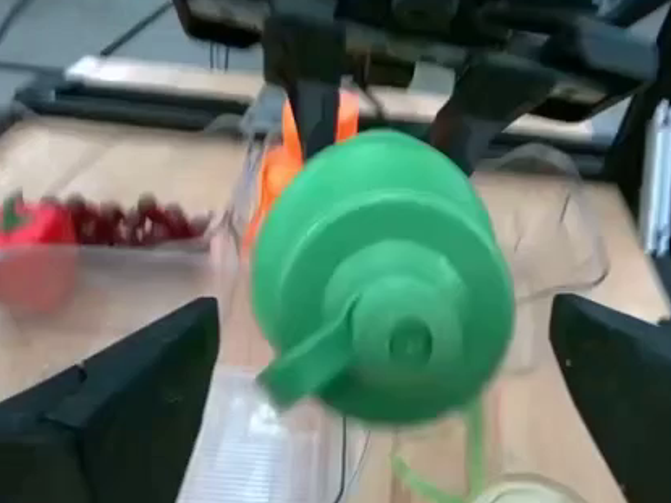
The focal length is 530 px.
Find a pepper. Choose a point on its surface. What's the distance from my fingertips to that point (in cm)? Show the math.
Where the fingertips would meet: pixel (386, 313), depth ≈ 11.0 cm
Pepper: pixel (26, 282), depth ≈ 36.5 cm
Ahead = object depth - fingertip depth = 36.5 - 11.0 = 25.5 cm
Right of the fingertips ≈ -22.8 cm
Down from the fingertips ≈ 2.3 cm
Straight-line distance = √(ahead² + right² + down²) = √(25.5² + (-22.8)² + 2.3²) = 34.3 cm
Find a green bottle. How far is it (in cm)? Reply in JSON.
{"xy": [382, 283], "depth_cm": 11.3}
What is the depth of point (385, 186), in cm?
12.3
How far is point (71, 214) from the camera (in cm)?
42.9
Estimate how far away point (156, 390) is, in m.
0.077
